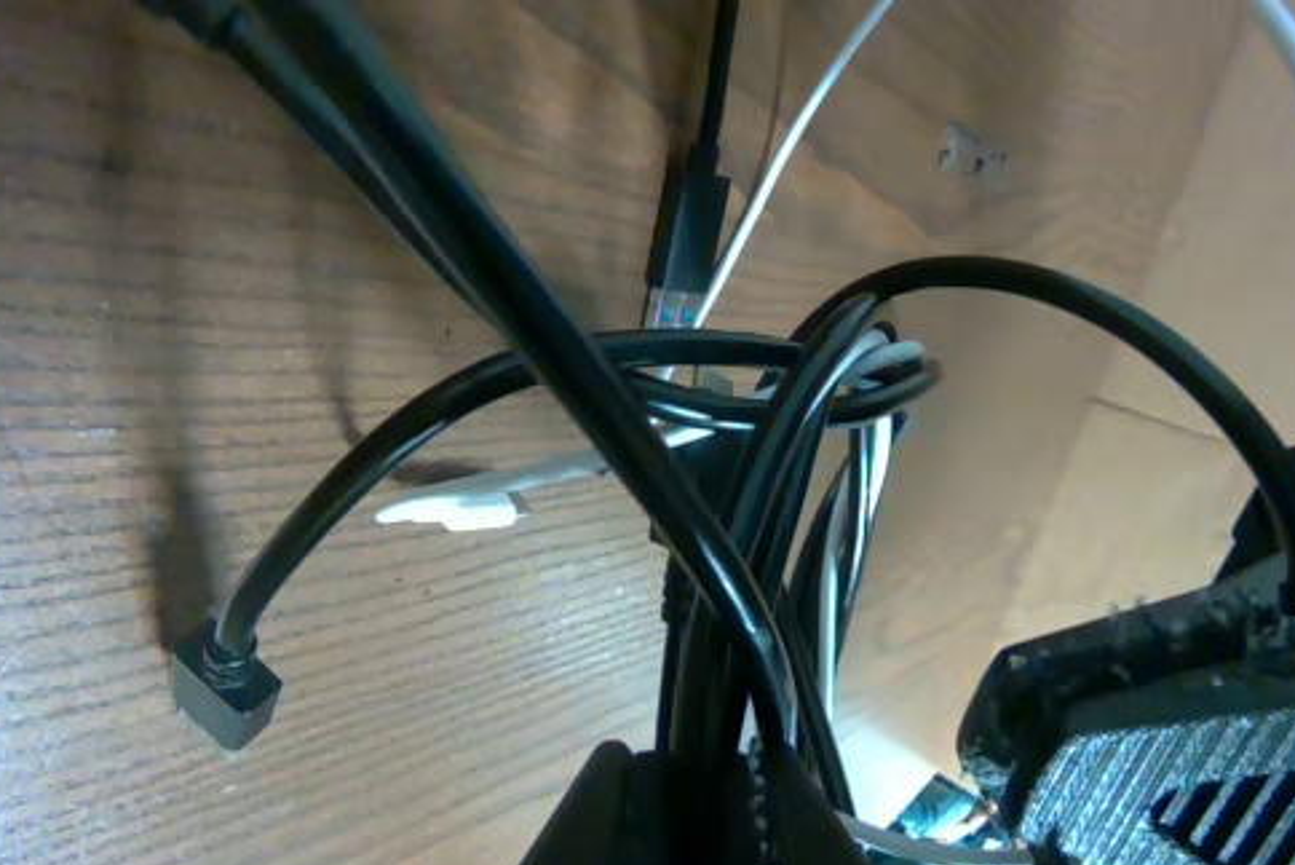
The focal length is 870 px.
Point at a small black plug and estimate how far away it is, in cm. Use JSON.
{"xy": [223, 694], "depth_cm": 14.2}
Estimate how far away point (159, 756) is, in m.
0.146
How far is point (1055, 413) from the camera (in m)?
0.668
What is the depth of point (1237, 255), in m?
0.726
